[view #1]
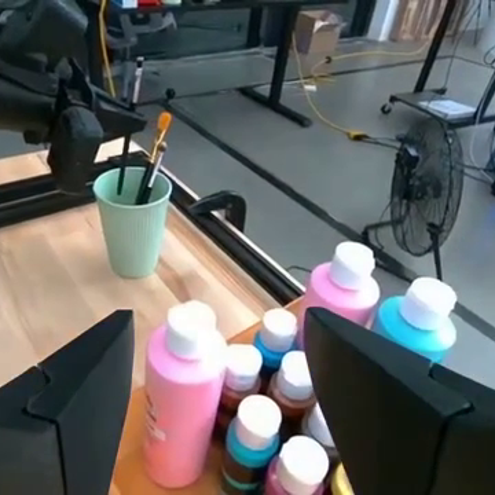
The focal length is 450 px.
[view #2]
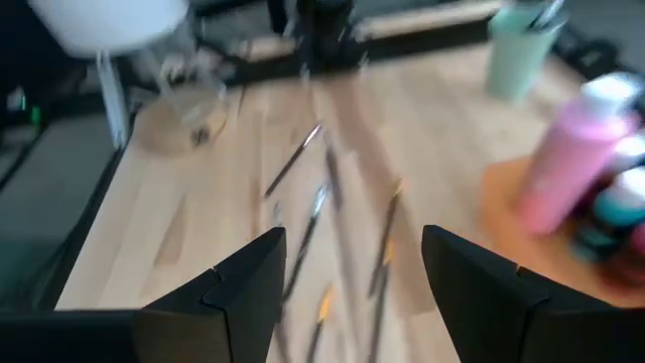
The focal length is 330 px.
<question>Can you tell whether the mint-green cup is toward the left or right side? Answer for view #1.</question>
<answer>left</answer>
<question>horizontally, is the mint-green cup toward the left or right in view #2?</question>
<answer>right</answer>
